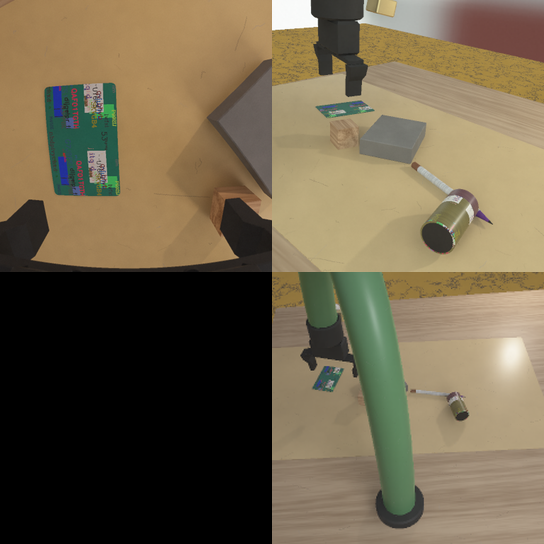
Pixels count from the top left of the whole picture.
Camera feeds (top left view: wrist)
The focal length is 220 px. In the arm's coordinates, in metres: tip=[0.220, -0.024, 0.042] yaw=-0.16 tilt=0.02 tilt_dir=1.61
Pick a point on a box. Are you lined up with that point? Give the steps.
Box: pixel (269, 128)
Where the gripper would land: (134, 178)
Gap right in the picture ≈ 0.095 m
Gap up in the picture ≈ 0.043 m
Picture right, in the arm's axes = (cos(yaw), sin(yaw)) = (cos(-0.16), sin(-0.16)) = (0.987, -0.159)
Picture up, in the arm's axes = (-sin(yaw), cos(yaw)) = (0.159, 0.987)
Move = gap right × picture right + gap up × picture up = 0.095 × (0.987, -0.159) + 0.043 × (0.159, 0.987) = (0.101, 0.027) m
Target = tip + move = (0.220, -0.024) + (0.101, 0.027) = (0.321, 0.003) m
Distance to move = √(0.101² + 0.027²) = 0.105 m
Lined up (within 0.02 m)? 0.105 ≥ 0.02, so no
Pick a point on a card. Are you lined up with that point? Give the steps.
Card: pixel (83, 138)
Where the gripper would land: (134, 178)
Gap right in the picture ≈ -0.037 m
Gap up in the picture ≈ 0.031 m
Picture right, in the arm's axes = (cos(yaw), sin(yaw)) = (cos(-0.16), sin(-0.16)) = (0.987, -0.159)
Picture up, in the arm's axes = (-sin(yaw), cos(yaw)) = (0.159, 0.987)
Move = gap right × picture right + gap up × picture up = -0.037 × (0.987, -0.159) + 0.031 × (0.159, 0.987) = (-0.032, 0.036) m
Target = tip + move = (0.220, -0.024) + (-0.032, 0.036) = (0.188, 0.012) m
Distance to move = √((-0.032)² + 0.036²) = 0.048 m
Lined up (within 0.02 m)? 0.048 ≥ 0.02, so no
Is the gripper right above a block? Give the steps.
Block: pixel (228, 194)
Where the gripper would land: (134, 178)
Gap right in the picture ≈ 0.071 m
Gap up in the picture ≈ -0.010 m
Picture right, in the arm's axes = (cos(yaw), sin(yaw)) = (cos(-0.16), sin(-0.16)) = (0.987, -0.159)
Picture up, in the arm's axes = (-sin(yaw), cos(yaw)) = (0.159, 0.987)
Move = gap right × picture right + gap up × picture up = 0.071 × (0.987, -0.159) + (-0.010) × (0.159, 0.987) = (0.068, -0.021) m
Target = tip + move = (0.220, -0.024) + (0.068, -0.021) = (0.288, -0.045) m
Distance to move = √(0.068² + (-0.021)²) = 0.071 m
Lined up (within 0.02 m)? 0.071 ≥ 0.02, so no
